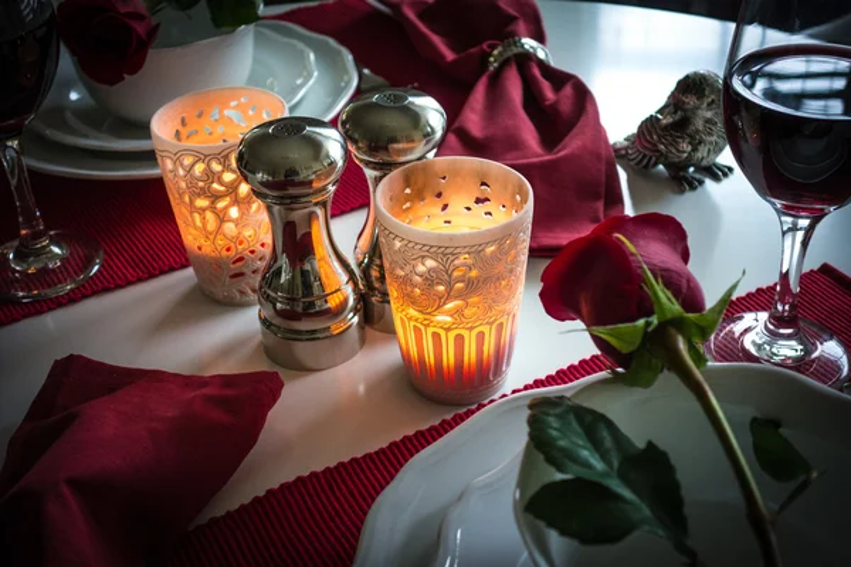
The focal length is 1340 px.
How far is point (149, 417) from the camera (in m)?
0.649
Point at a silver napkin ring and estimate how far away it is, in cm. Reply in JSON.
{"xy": [516, 50], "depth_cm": 92.2}
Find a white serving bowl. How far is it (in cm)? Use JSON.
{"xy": [176, 74], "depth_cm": 84.8}
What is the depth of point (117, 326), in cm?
76.6
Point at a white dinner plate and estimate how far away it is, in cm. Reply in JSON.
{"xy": [146, 166], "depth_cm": 83.6}
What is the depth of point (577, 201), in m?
0.816
